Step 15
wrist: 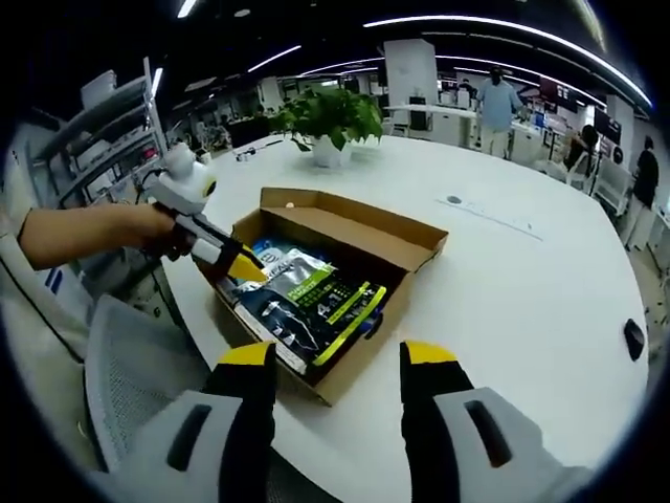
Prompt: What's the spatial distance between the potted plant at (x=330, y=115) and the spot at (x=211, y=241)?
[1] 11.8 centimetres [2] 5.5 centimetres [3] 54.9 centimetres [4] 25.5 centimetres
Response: 3

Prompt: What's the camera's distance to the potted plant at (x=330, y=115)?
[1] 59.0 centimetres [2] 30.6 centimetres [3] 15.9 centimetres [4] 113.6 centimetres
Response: 1

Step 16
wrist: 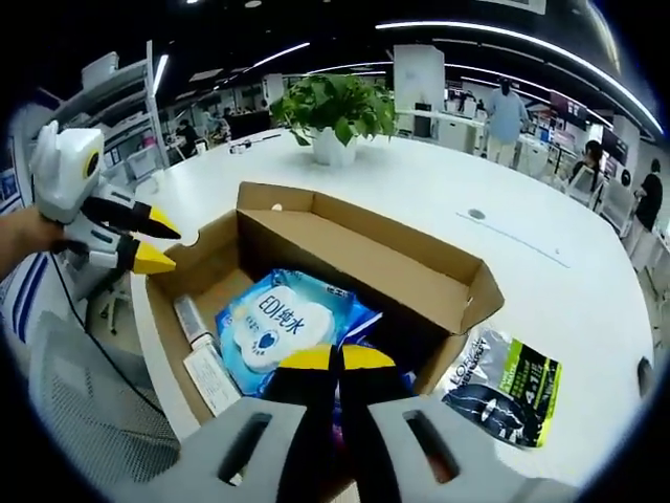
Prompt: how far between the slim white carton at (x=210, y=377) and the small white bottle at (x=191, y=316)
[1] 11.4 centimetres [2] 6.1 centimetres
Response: 1

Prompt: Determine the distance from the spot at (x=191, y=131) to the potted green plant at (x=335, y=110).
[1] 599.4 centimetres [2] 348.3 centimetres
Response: 1

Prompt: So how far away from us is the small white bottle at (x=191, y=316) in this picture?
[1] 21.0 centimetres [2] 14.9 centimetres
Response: 1

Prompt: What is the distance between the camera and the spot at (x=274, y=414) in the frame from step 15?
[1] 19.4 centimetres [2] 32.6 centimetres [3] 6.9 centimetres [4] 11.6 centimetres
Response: 1

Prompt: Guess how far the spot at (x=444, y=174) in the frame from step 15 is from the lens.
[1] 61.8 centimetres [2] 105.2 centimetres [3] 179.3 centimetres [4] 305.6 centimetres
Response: 1

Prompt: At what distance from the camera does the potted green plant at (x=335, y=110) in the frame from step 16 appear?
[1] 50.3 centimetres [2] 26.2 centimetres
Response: 1

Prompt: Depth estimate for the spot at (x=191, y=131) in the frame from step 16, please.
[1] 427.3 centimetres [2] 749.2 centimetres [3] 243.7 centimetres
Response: 1

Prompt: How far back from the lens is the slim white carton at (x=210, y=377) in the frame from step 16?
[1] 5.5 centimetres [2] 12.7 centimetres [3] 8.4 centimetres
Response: 2

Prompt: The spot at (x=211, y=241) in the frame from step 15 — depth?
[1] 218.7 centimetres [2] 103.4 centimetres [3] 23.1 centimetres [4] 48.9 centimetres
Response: 3

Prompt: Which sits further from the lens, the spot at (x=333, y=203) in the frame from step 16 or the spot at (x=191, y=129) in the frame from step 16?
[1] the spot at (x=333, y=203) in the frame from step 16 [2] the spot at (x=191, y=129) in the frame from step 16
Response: 2

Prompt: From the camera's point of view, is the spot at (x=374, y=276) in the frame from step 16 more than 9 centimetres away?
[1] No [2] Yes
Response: 2

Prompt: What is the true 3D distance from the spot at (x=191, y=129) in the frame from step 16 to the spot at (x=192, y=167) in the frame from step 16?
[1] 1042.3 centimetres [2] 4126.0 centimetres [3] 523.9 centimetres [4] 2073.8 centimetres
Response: 3

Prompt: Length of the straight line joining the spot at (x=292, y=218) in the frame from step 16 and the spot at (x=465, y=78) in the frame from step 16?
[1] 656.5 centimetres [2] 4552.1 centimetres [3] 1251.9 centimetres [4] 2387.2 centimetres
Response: 1

